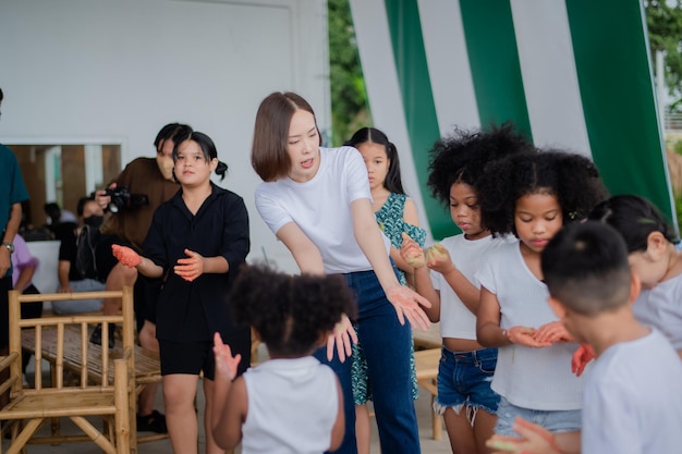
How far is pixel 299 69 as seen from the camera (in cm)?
613

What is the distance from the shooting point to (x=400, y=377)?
8.85 ft

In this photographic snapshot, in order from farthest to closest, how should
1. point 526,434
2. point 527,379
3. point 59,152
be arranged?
point 59,152
point 527,379
point 526,434

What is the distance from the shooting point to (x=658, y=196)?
3.49 metres

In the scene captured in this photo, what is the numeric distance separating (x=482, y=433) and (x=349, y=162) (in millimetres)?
895

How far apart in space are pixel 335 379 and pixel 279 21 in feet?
14.9

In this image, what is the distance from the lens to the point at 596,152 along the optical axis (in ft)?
12.2

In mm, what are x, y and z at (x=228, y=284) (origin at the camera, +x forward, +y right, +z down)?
(3176, -419, 215)

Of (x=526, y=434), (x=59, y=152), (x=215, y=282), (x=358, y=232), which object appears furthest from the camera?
(x=59, y=152)

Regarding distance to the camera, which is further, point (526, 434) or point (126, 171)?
point (126, 171)

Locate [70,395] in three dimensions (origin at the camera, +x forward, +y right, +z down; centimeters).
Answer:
(331, -105, 65)

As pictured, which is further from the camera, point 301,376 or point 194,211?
point 194,211

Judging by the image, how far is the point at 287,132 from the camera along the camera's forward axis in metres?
2.52

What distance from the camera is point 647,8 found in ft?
15.2

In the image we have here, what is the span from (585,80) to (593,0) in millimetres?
335

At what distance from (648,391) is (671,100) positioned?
11.2 feet

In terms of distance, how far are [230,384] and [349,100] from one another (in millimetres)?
18649

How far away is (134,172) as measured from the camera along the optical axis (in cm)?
419

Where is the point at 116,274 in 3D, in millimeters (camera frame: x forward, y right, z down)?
(4578, -1206, 257)

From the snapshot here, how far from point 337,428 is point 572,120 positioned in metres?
2.34

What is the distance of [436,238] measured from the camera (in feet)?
17.2

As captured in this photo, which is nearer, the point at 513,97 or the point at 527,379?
the point at 527,379

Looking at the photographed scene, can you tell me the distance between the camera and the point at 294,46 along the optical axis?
6.11 m
